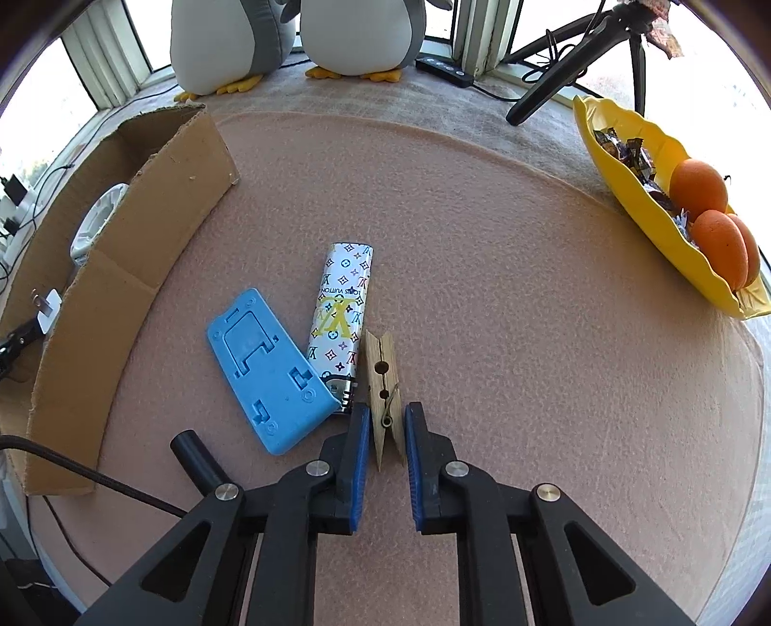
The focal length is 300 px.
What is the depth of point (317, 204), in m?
0.162
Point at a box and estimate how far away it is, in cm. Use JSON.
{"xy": [144, 231], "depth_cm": 11.1}
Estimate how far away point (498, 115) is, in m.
0.200
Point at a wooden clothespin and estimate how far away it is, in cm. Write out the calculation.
Location: (382, 380)
Opposite edges: (369, 400), (401, 397)
Size in the image = √((401 - 369)² + (400 - 397)²) = 32 px
Physical size ≈ 1.4 cm
Depth = focal length × physical size / size in the image = 300 × 1.4 / 32 = 13.1 cm
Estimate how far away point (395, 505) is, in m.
0.116
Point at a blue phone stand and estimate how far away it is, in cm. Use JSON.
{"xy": [268, 371], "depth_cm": 12.0}
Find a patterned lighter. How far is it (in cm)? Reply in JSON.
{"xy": [342, 317], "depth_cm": 13.0}
